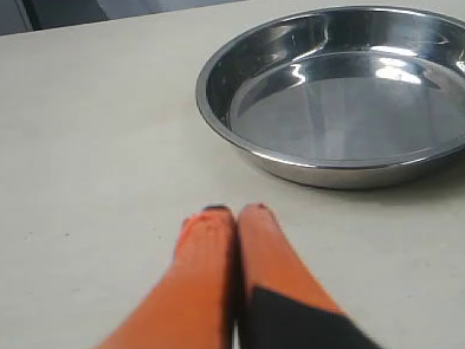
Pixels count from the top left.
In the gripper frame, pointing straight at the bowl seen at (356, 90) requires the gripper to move down.
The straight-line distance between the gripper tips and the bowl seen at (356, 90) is 39 centimeters.
